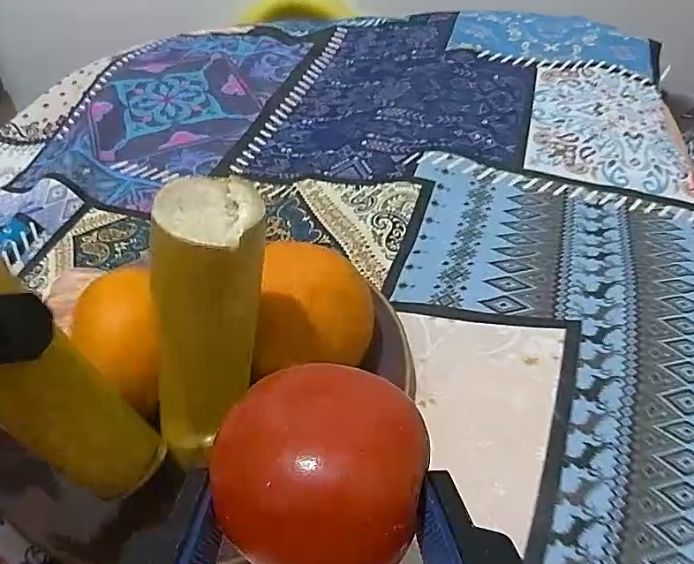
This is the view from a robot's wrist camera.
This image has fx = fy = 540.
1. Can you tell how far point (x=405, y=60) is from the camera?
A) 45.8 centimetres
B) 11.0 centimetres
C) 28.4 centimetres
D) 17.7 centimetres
A)
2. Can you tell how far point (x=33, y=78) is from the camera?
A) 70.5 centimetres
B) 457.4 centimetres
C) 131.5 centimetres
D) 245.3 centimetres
C)
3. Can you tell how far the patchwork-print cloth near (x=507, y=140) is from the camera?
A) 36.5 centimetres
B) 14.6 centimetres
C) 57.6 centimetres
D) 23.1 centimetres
A)
